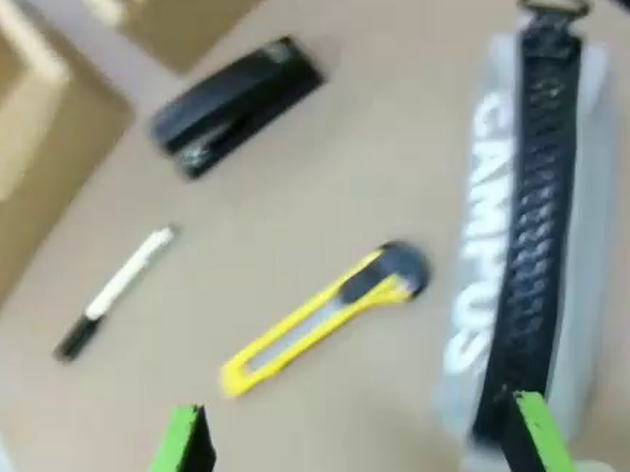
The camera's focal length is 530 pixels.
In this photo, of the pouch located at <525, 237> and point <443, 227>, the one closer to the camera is the pouch located at <525, 237>.
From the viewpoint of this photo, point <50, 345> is 0.40 meters away.
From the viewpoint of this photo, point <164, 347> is 0.36 meters away.
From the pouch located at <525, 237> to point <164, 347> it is 0.26 meters.
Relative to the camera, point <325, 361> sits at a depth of 0.32 meters.
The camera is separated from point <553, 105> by 0.21 meters.
